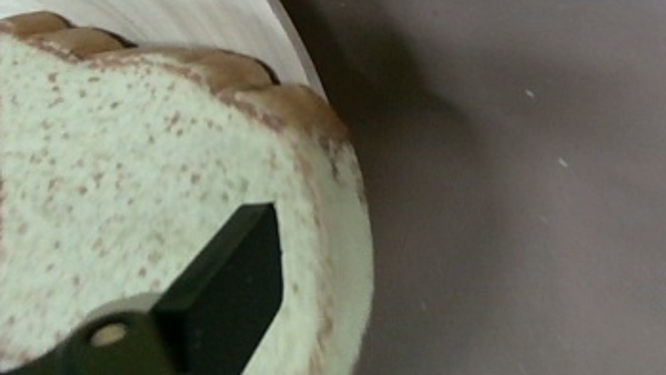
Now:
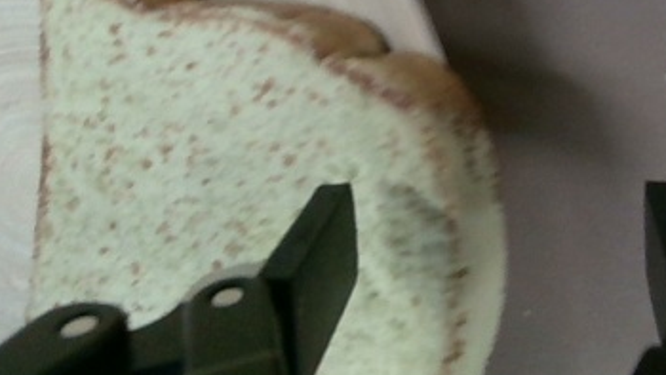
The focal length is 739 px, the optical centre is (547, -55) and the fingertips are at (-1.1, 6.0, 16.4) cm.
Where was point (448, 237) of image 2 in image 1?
[315, 234]
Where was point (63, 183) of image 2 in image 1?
[14, 212]
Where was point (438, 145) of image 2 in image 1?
[305, 158]
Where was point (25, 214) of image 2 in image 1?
out of view
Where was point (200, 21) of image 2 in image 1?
[121, 67]
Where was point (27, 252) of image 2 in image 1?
out of view
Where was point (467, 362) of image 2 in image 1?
[338, 338]
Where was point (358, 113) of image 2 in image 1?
[245, 136]
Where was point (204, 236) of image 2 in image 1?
[131, 248]
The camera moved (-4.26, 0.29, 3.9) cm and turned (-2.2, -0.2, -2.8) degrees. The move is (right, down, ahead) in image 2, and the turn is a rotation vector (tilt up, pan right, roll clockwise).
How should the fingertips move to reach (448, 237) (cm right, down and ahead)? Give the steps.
In image 1: (315, 234)
Lens distortion: small
Corrected for the turn = (315, 234) rotated by (2.2, 0.2, 2.8) degrees = (308, 190)
Parallax in x = 308 - 448 = -140 px
Pixels from centre = 308 - 547 = -239 px
Depth = (focal length * move right - pixels from centre * move ahead) / parallax = (739 * (-4.26) - (-239) * 3.9) / (-140) = (-3148.14 - (-932.1)) / (-140) = -2216.04 / (-140) = 15.8 cm
Right of the camera = (x - centre x) * depth / focal length = (448 - 547) * 15.8 / 739 = -2.1 cm
Down from the camera = (y - centre y) * depth / focal length = (237 - (-55)) * 15.8 / 739 = 6.2 cm
From the fingertips = (right, down, depth) - fingertips = (-2.1, 6.2, 15.8) - (-1.1, 6.0, 16.4) = (-1.0, 0.2, -0.6) cm
Would the fingertips close on that exact spot? yes
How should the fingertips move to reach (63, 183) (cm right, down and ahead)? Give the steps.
In image 1: (14, 212)
Lens distortion: small
Corrected for the turn = (14, 212) rotated by (2.2, 0.2, 2.8) degrees = (13, 154)
Parallax in x = 13 - 63 = -50 px
Pixels from centre = 13 - 547 = -534 px
Depth = (focal length * move right - pixels from centre * move ahead) / parallax = (739 * (-4.26) - (-534) * 3.9) / (-50) = (-3148.14 - (-2082.6)) / (-50) = -1065.54 / (-50) = 21.3 cm
Right of the camera ~ -14.1 cm
Down from the camera ~ 7.0 cm
From the fingertips = (right, down, depth) - fingertips = (-14.1, 7.0, 21.3) - (-1.1, 6.0, 16.4) = (-13.0, 1.0, 4.9) cm
Would the fingertips close on that exact spot? no
